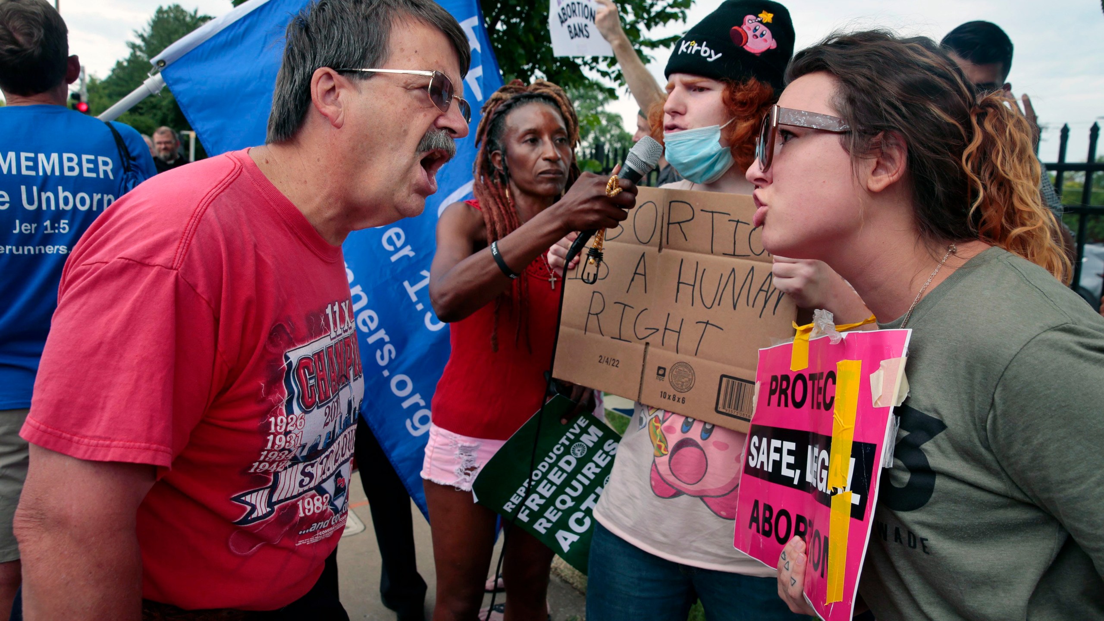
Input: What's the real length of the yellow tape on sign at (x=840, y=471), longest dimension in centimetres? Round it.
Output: 24 cm
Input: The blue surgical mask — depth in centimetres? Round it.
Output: 116 cm
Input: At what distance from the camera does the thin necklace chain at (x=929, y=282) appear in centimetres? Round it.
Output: 82 cm
